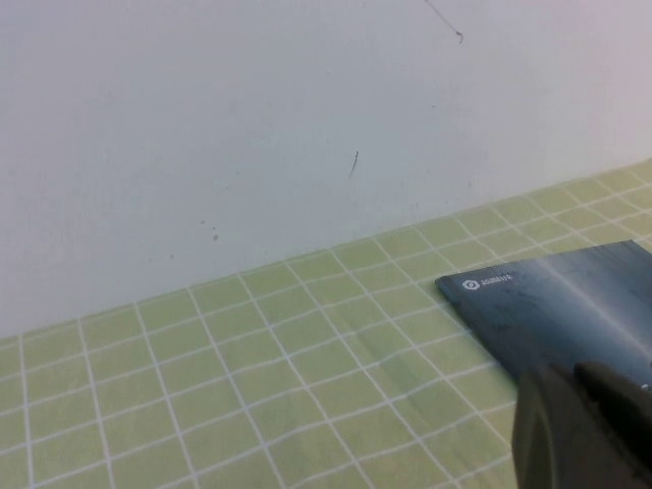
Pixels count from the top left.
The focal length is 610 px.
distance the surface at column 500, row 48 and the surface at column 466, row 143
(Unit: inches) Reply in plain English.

It comes to 4.2 inches.

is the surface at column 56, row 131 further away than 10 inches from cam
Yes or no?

yes

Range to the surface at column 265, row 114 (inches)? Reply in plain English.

Close to 22.8 inches.

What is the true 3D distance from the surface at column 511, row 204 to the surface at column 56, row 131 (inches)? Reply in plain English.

About 20.9 inches apart.

